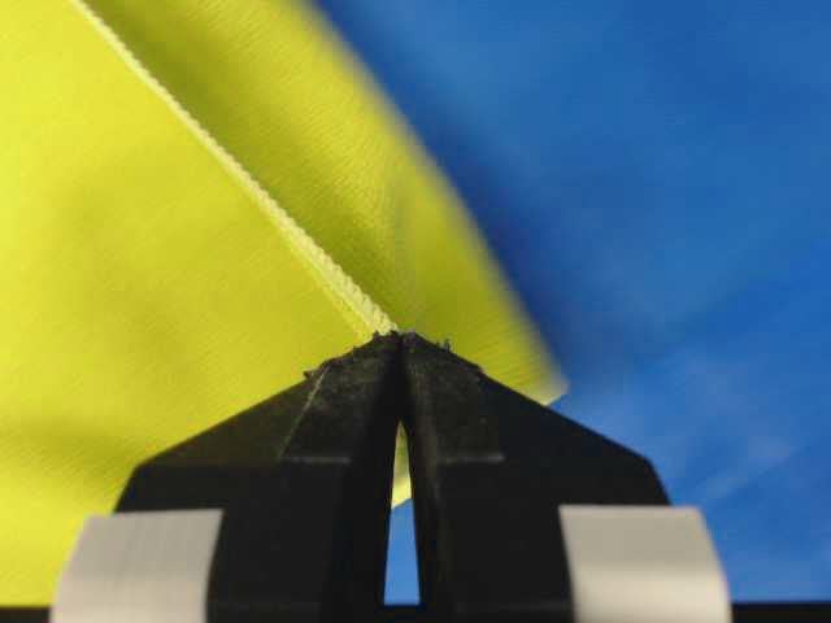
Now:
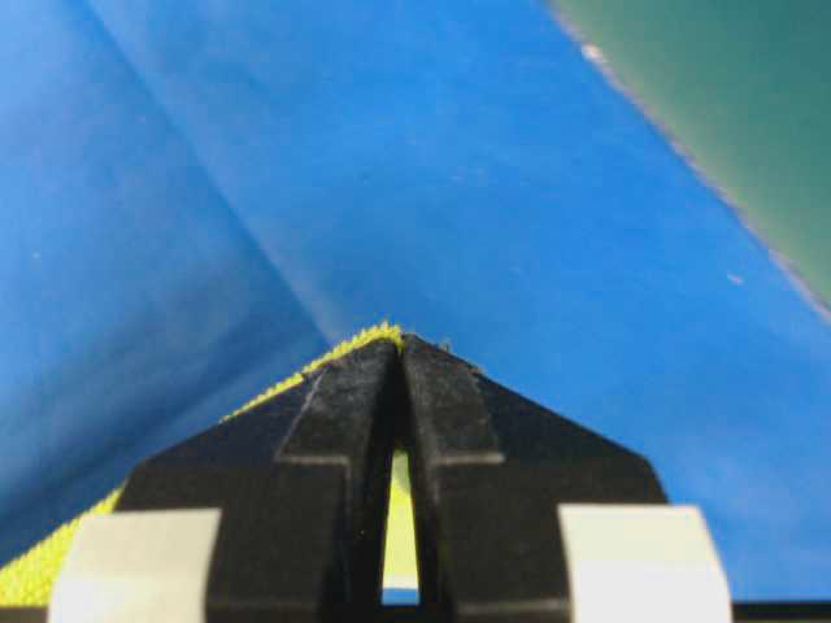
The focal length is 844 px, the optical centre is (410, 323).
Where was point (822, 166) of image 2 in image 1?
out of view
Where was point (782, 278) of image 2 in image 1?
out of view
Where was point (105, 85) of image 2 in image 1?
out of view
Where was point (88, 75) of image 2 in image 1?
out of view
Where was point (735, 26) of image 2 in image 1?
out of view
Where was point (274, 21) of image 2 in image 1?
out of view
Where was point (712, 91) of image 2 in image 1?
out of view
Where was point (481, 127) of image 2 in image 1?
out of view
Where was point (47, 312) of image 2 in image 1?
out of view
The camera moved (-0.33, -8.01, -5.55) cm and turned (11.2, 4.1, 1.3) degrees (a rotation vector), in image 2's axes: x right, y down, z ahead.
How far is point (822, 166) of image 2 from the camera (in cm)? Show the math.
Match in image 1: out of view, so can't triangulate
Depth: about 34.1 cm
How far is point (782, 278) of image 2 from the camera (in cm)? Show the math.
Match in image 1: out of view, so can't triangulate
Depth: about 32.7 cm
